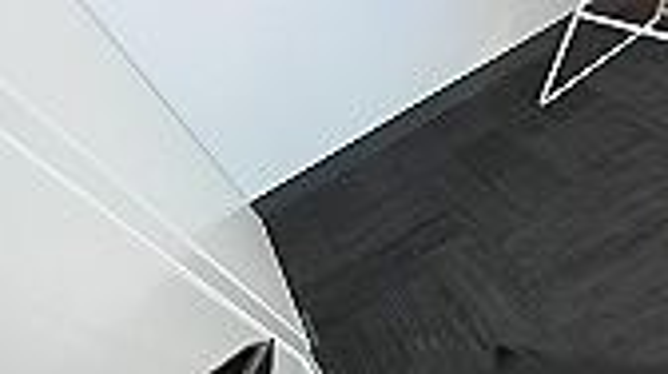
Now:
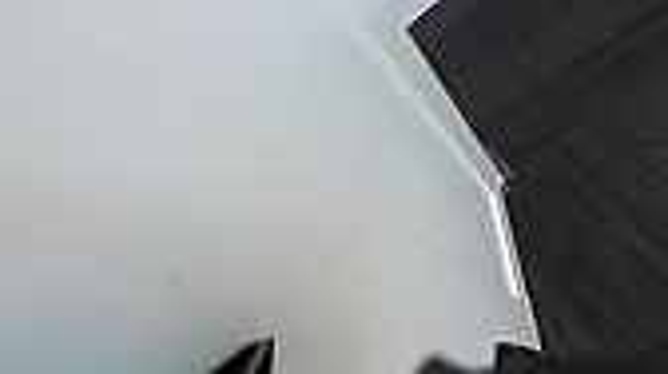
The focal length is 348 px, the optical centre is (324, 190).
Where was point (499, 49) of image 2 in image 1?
[327, 228]
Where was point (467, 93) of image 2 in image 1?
[299, 260]
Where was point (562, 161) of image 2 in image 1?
[353, 336]
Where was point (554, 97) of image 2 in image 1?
[356, 278]
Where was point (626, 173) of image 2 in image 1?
[391, 354]
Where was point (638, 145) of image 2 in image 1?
[401, 331]
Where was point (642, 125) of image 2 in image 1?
[405, 315]
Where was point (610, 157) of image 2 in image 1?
[383, 338]
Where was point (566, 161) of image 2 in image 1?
[356, 336]
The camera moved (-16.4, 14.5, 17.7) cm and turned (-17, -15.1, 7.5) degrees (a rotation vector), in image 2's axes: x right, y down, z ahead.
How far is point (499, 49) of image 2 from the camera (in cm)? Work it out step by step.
In image 1: (327, 228)
Lens distortion: small
Without the rotation = (327, 228) rotated by (17, 15.1, -7.5) degrees = (420, 116)
Shift in x = 420 - 499 = -79 px
Pixels from centre = 420 - 324 = 96 px
Depth = (focal length × move right - pixels from centre × move ahead) / shift = (348 × (-16.4) - 96 × 17.7) / (-79) = (-5707.2 - 1699.2) / (-79) = -7406.4 / (-79) = 93.8 cm
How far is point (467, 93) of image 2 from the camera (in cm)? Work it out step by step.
In image 1: (299, 260)
Lens distortion: small
Without the rotation = (299, 260) rotated by (17, 15.1, -7.5) degrees = (394, 152)
Shift in x = 394 - 467 = -73 px
Pixels from centre = 394 - 324 = 70 px
Depth = (focal length × move right - pixels from centre × move ahead) / shift = (348 × (-16.4) - 70 × 17.7) / (-73) = (-5707.2 - 1239) / (-73) = -6946.2 / (-73) = 95.2 cm
